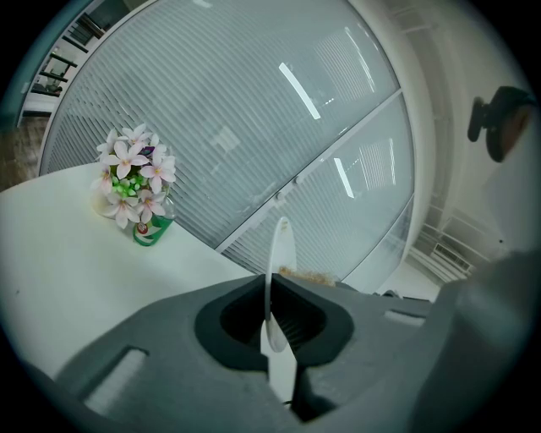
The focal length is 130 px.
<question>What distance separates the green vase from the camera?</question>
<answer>201 millimetres</answer>
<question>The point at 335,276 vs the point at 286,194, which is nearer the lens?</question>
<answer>the point at 286,194</answer>
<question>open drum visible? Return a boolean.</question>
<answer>false</answer>
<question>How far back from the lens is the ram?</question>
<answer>I can't find the ram in this picture.</answer>
